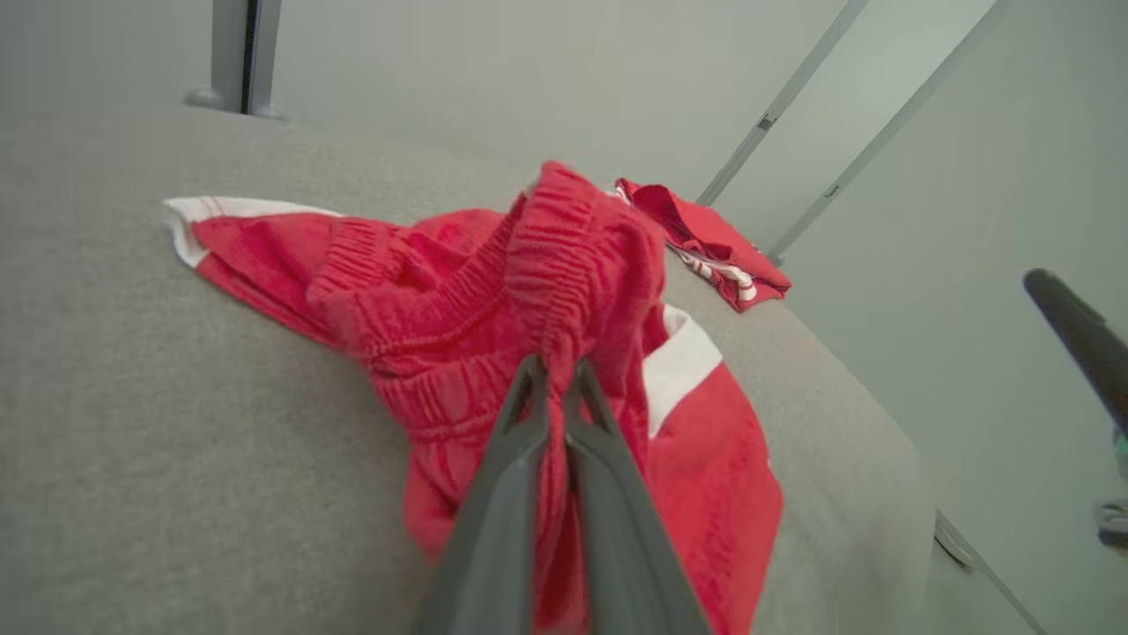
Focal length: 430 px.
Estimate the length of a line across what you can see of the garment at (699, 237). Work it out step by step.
Real size ≈ 18.5 cm
Edge pixels: (644, 186), (766, 298)
Apparent size = √((766 − 644)² + (298 − 186)²) = 166 px
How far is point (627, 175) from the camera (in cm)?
95.3
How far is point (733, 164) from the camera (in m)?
1.102
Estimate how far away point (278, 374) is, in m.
0.151
